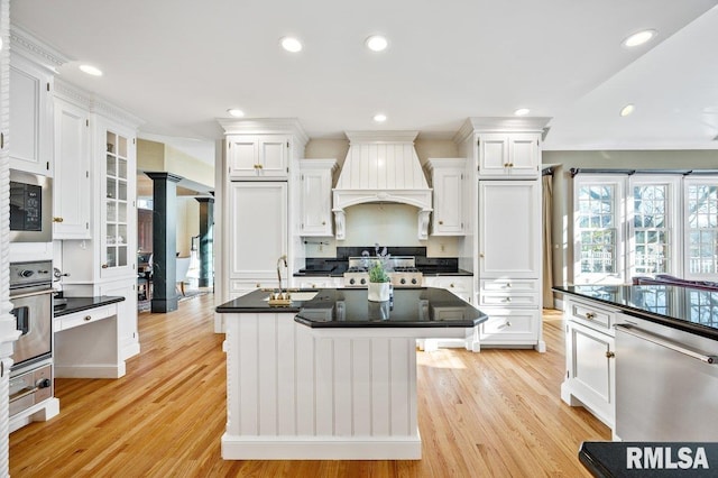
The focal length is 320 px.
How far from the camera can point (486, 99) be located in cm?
333

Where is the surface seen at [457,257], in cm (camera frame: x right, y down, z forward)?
(141, 27, 466)

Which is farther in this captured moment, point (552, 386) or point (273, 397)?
point (552, 386)

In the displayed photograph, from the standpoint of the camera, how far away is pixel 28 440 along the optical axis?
2.19m

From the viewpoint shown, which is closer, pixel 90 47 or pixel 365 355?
pixel 365 355

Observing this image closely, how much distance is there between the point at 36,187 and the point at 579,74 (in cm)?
443

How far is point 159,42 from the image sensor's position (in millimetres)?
2383

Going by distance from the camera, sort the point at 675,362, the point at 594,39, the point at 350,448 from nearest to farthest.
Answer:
the point at 675,362
the point at 350,448
the point at 594,39

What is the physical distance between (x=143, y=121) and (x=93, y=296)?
2.08m

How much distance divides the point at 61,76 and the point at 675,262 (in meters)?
8.85

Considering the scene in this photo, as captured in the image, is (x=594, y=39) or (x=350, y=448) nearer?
(x=350, y=448)

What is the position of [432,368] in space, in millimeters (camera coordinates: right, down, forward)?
(766, 1351, 3375)

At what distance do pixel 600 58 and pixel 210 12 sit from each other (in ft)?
9.62

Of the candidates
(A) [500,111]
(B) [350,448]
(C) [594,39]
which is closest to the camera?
(B) [350,448]

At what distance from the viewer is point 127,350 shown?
11.8 feet

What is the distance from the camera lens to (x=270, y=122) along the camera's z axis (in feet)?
12.8

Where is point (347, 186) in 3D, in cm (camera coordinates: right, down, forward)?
(-15, -68, 422)

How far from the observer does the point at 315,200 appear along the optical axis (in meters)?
4.33

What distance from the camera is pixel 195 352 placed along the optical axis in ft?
12.6

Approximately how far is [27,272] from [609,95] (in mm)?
6202

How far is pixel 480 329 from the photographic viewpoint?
3904 millimetres

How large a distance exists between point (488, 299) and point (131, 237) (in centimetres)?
425

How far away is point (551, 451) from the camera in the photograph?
2.04 metres
